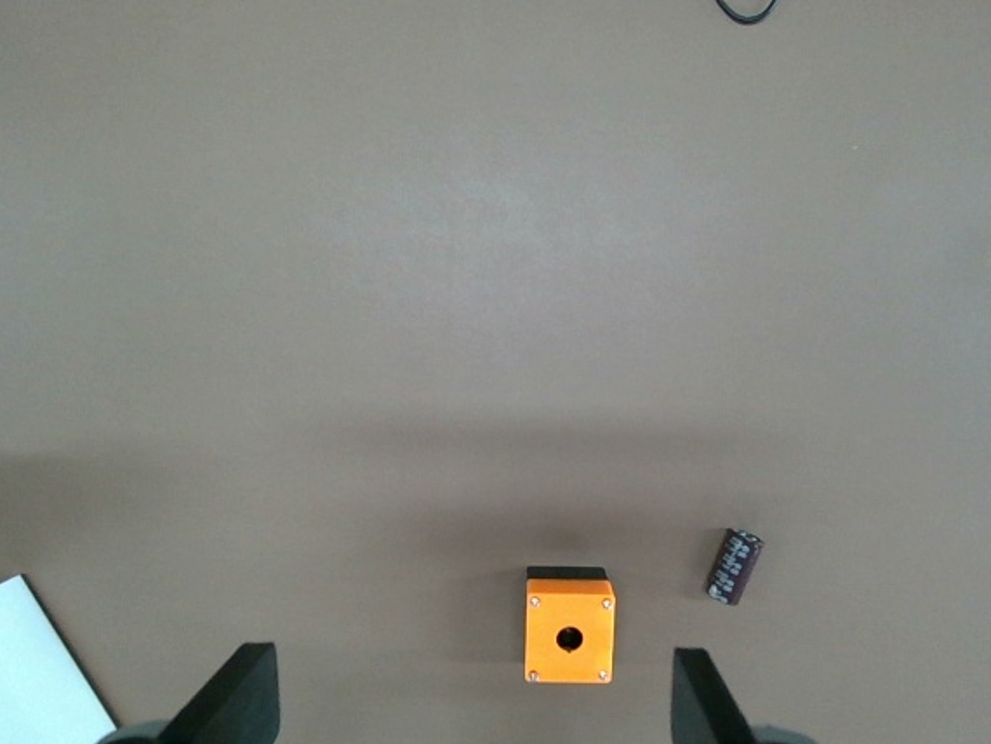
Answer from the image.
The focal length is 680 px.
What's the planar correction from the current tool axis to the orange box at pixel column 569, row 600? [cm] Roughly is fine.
right: 5 centimetres, down: 13 centimetres
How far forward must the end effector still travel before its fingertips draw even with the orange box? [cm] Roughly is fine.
37 centimetres
